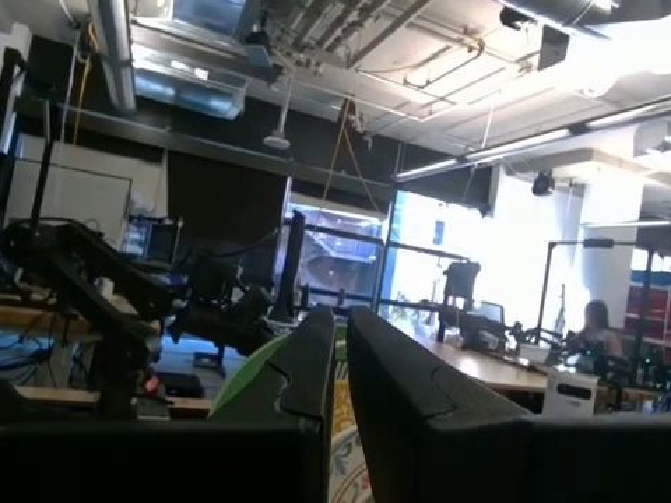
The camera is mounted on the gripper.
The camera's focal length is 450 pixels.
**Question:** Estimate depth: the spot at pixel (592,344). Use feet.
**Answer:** 11.0 ft or so.

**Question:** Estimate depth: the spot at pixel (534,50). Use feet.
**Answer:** 11.2 ft or so.

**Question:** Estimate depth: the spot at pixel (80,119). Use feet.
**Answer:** 14.0 ft or so.

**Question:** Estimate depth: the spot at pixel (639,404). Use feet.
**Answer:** 10.6 ft or so.

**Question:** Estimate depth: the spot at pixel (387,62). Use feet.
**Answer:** 12.6 ft or so.

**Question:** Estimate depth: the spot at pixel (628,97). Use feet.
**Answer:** 12.0 ft or so.

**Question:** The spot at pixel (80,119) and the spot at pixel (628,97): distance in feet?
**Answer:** 15.8 ft

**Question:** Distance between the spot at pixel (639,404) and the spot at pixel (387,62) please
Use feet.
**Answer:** That's roughly 10.4 ft.

